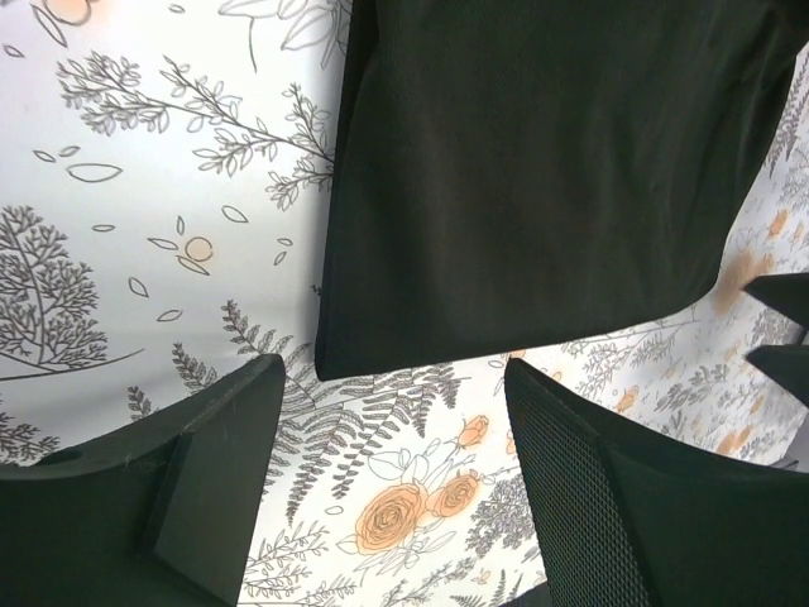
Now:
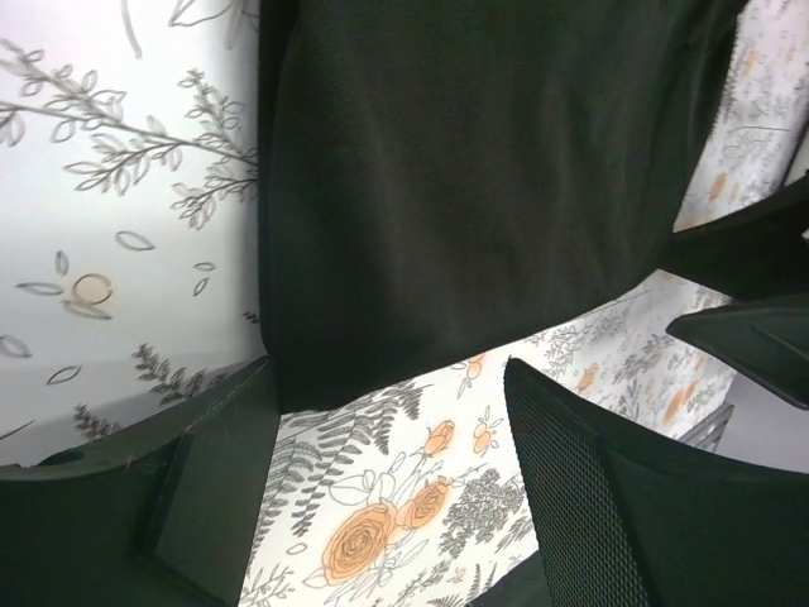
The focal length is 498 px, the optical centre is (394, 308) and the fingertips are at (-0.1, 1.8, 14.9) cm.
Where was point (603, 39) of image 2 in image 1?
[649, 75]
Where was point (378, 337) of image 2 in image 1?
[421, 318]
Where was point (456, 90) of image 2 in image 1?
[507, 110]
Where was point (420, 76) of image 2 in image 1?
[475, 96]
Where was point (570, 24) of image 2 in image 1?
[617, 58]
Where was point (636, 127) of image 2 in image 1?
[683, 157]
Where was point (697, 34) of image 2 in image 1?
[750, 72]
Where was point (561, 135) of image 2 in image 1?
[605, 159]
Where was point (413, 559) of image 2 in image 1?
[440, 548]
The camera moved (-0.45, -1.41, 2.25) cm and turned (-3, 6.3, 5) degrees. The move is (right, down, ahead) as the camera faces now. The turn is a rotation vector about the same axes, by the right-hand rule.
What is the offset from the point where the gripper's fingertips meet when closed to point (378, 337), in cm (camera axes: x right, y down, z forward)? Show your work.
Same point in image 1: (421, 318)
Lens distortion: small
Corrected for the turn = (421, 318) rotated by (3, -6.3, -5) degrees = (366, 292)
Disparity in y = 292 − 337 = -45 px
Pixels from centre = 292 − 308 = -16 px
Depth = (focal length × move down − pixels from centre × move ahead) ÷ disparity = (498 × (-1.41) − (-16) × 2.25) ÷ (-45) = (-702.18 − (-36)) ÷ (-45) = -666.18 ÷ (-45) = 14.8 cm
Right of the camera = (x − centre x) × depth ÷ focal length = (378 − 394) × 14.8 ÷ 498 = -0.5 cm
Down from the camera = (y − centre y) × depth ÷ focal length = (337 − 308) × 14.8 ÷ 498 = 0.9 cm
Offset = (right, down, depth) − fingertips = (-0.5, 0.9, 14.8) − (-0.1, 1.8, 14.9) = (-0.4, -0.9, -0.1) cm
Between the fingers? maybe
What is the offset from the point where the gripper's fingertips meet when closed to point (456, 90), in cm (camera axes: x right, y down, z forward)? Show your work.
Same point in image 1: (507, 110)
Lens distortion: small
Corrected for the turn = (507, 110) rotated by (3, -6.3, -5) degrees = (434, 76)
Disparity in x = 434 − 456 = -22 px
Pixels from centre = 434 − 394 = 40 px
Depth = (focal length × move right − pixels from centre × move ahead) ÷ disparity = (498 × (-0.45) − 40 × 2.25) ÷ (-22) = (-224.1 − 90) ÷ (-22) = -314.1 ÷ (-22) = 14.3 cm
Right of the camera = (x − centre x) × depth ÷ focal length = (456 − 394) × 14.3 ÷ 498 = 1.8 cm
Down from the camera = (y − centre y) × depth ÷ focal length = (90 − 308) × 14.3 ÷ 498 = -6.3 cm
Offset = (right, down, depth) − fingertips = (1.8, -6.3, 14.3) − (-0.1, 1.8, 14.9) = (1.9, -8.1, -0.6) cm
Between the fingers? no
